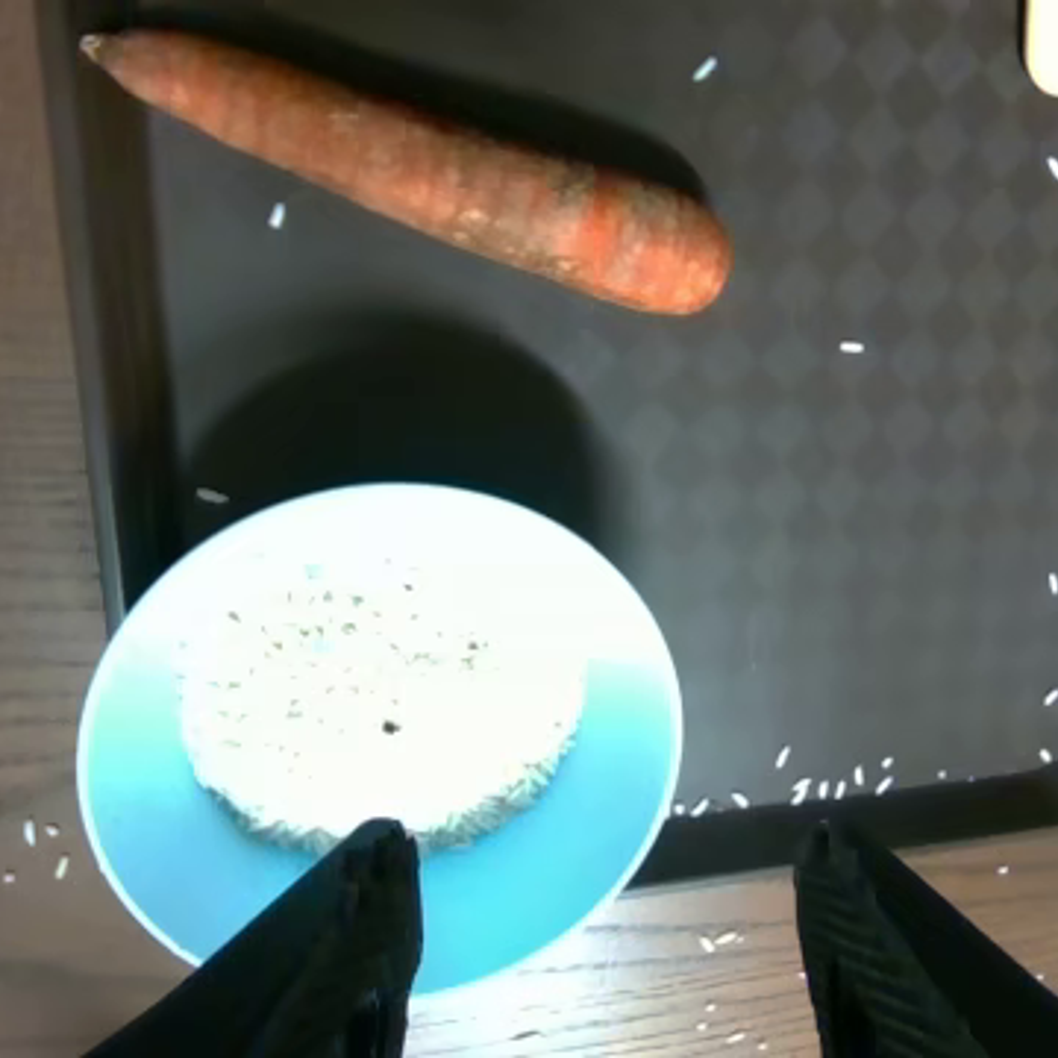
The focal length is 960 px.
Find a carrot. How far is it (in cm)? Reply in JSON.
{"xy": [565, 218], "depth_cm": 19.1}
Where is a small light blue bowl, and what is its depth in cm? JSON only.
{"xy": [518, 886], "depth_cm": 22.9}
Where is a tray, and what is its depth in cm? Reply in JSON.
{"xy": [844, 498], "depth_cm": 25.3}
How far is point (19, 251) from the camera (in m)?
0.193
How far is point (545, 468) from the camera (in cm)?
23.0
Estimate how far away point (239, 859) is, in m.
0.216
